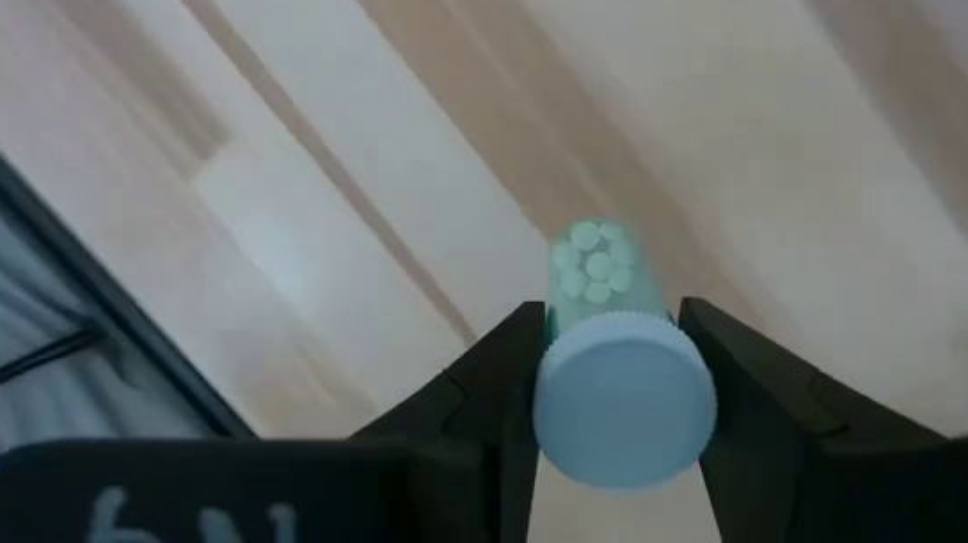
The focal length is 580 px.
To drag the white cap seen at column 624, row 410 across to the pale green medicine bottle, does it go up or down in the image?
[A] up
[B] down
[A] up
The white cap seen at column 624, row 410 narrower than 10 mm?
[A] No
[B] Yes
[A] No
